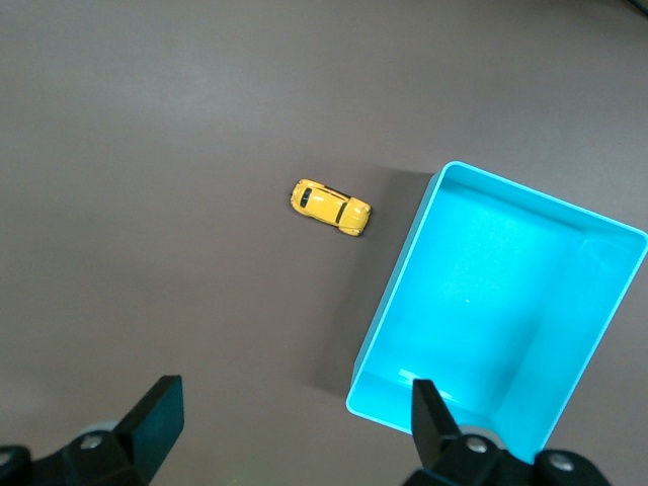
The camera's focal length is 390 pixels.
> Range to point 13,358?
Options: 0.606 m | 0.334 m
0.606 m
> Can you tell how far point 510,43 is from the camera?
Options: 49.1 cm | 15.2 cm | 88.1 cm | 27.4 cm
49.1 cm
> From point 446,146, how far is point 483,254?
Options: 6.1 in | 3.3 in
6.1 in
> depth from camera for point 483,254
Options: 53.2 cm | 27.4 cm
53.2 cm
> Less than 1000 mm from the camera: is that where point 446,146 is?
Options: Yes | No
Yes
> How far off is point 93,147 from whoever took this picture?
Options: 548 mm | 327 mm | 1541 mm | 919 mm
548 mm
